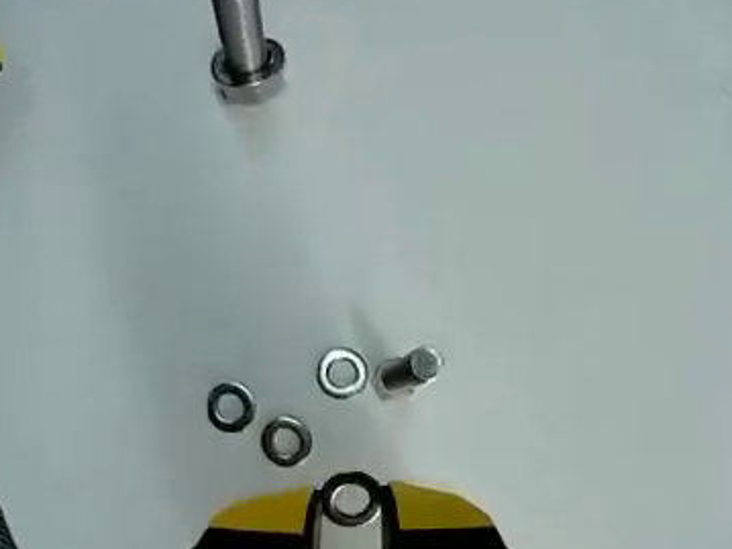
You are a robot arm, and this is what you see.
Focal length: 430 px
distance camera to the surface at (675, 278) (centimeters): 19
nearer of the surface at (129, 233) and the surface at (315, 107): surface at (129, 233)
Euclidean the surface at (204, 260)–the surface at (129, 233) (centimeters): 4
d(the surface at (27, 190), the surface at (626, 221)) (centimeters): 32
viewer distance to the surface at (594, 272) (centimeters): 19
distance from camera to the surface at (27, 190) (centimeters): 18
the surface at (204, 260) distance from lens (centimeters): 17
